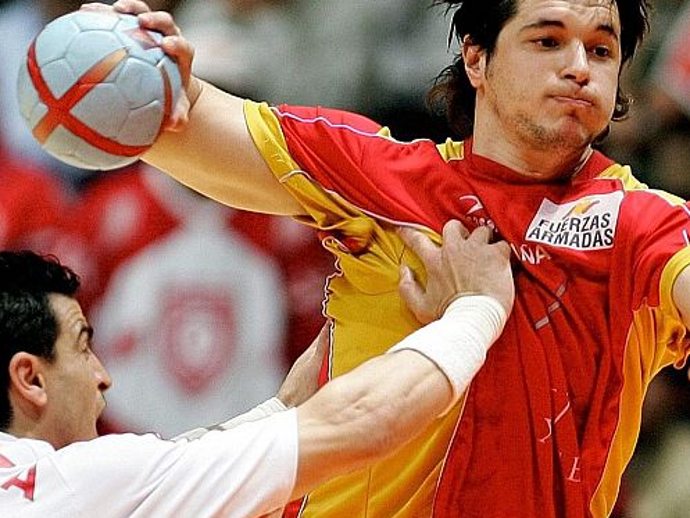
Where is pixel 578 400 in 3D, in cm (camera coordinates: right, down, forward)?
(59, 36, 865)

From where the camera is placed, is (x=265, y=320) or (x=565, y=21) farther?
(x=265, y=320)

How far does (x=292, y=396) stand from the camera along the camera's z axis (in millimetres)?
9771

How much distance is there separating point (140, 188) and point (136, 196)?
59mm

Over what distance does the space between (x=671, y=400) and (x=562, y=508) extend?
8786 millimetres

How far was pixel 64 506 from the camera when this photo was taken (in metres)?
8.35

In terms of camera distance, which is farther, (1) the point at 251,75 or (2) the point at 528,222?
(1) the point at 251,75

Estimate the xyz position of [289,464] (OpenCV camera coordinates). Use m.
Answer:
(-0.13, 0.50, 8.25)

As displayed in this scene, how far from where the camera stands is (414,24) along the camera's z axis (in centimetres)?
1793

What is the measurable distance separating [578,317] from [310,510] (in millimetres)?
970

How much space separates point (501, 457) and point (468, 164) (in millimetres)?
966

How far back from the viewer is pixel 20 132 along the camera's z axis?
19669 millimetres

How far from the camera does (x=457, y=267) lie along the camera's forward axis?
8525 millimetres

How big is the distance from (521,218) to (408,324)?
411 millimetres

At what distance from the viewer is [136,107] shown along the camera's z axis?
8.29m

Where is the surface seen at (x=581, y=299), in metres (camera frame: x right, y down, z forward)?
(0.60, 0.10, 8.60)

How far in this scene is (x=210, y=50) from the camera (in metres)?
18.1

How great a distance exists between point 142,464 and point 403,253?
948 millimetres

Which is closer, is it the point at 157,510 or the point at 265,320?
the point at 157,510

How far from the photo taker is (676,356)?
8.92 metres

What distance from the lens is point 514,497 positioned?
8491 mm
